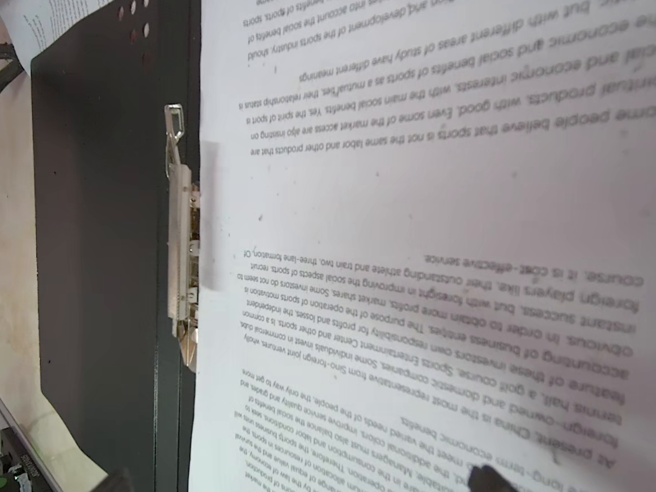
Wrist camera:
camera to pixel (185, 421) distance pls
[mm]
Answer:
209 millimetres.
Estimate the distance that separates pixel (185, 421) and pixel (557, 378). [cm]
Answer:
18.7 centimetres.
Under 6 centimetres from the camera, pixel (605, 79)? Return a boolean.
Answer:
False
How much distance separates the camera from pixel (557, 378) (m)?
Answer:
0.107 metres.
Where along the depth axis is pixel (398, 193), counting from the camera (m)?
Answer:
0.135 metres.
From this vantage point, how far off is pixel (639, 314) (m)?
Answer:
0.098 metres.
